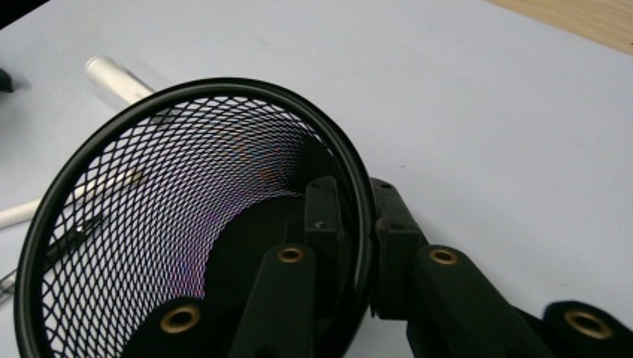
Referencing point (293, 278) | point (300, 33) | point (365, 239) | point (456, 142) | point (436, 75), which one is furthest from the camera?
point (300, 33)

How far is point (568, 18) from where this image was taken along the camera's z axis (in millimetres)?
282

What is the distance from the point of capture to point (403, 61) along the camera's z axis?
26.0 centimetres

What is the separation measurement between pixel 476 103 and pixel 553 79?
5.8 cm

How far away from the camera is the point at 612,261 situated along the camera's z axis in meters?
0.18

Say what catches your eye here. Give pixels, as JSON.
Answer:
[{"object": "cup", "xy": [150, 208]}]

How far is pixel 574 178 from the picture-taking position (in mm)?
200

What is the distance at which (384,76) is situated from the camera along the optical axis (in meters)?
0.26

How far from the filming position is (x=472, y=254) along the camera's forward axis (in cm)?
18.8

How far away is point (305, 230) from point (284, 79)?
0.21m

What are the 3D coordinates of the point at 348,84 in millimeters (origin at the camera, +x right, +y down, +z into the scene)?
(26, -75, 258)

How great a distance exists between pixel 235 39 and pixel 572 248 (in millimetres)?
301

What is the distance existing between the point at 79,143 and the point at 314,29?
223 mm

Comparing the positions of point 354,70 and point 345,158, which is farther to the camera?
point 354,70

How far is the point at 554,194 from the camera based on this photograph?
197mm

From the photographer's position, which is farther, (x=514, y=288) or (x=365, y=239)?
(x=514, y=288)

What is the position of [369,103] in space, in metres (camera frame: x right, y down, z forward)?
(0.041, -0.057, 0.246)

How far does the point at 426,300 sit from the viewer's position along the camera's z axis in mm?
62
